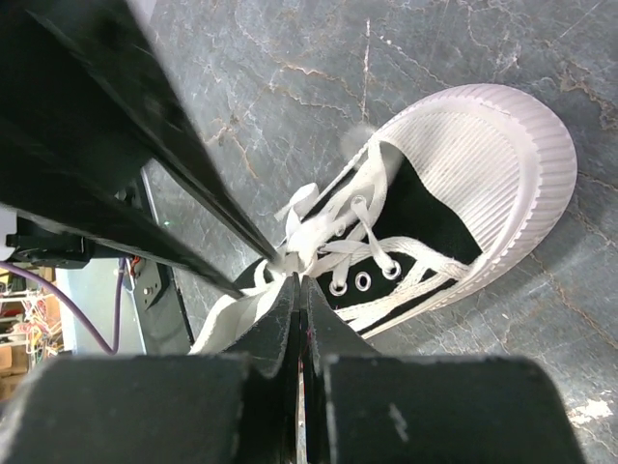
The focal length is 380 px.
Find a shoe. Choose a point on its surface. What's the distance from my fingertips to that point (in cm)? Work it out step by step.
Where the fingertips would meet: pixel (302, 285), depth ≈ 14.9 cm
Shoe: pixel (398, 242), depth ≈ 16.5 cm
Forward = object depth − fingertip depth = 16.5 − 14.9 = 1.6 cm
Right of the fingertips ≈ 4.2 cm
Down from the fingertips ≈ -1.7 cm
Total distance = √(forward² + right² + down²) = √(1.6² + 4.2² + (-1.7)²) = 4.8 cm
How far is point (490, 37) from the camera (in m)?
0.184
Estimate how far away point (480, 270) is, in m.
0.154
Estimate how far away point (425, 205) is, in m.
0.164
